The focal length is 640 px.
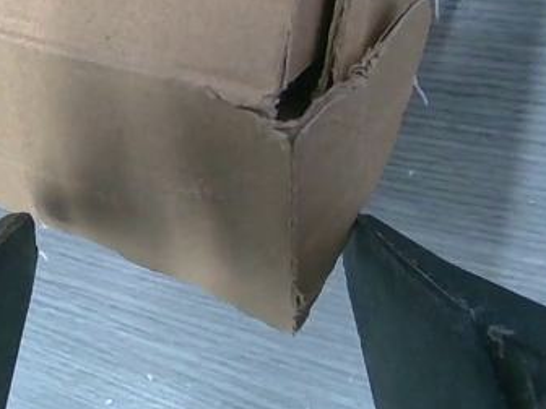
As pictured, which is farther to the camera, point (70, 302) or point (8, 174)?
point (70, 302)

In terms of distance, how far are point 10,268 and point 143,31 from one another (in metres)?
0.062

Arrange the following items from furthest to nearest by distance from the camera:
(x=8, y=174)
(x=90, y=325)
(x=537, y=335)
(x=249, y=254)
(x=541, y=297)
(x=90, y=325) > (x=541, y=297) > (x=8, y=174) > (x=249, y=254) > (x=537, y=335)

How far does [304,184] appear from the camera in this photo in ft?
0.328

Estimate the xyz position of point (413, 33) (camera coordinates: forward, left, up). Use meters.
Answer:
(0.136, -0.029, 0.036)

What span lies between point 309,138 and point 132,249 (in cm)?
5.8

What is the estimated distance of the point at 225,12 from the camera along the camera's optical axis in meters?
0.089

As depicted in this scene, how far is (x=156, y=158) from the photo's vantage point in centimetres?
10.7

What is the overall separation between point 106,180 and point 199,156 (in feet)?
0.090

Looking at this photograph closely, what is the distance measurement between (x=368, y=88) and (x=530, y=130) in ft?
0.226

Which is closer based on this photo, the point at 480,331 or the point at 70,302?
the point at 480,331

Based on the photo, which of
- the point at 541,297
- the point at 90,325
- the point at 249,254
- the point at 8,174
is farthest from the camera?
the point at 90,325

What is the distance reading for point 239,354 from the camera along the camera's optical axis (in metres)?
0.210

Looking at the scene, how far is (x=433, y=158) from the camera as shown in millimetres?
171

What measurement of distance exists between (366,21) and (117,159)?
4.9 cm

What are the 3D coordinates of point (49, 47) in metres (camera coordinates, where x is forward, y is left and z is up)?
(0.100, 0.037, 0.026)

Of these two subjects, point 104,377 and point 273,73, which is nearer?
point 273,73

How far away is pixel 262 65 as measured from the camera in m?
0.089

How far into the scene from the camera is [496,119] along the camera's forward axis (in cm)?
16.3

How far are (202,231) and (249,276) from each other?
1.3 cm

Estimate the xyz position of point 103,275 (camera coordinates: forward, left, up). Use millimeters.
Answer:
(218, 59, -24)

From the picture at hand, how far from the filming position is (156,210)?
0.391ft

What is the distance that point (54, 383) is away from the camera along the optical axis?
0.242 meters
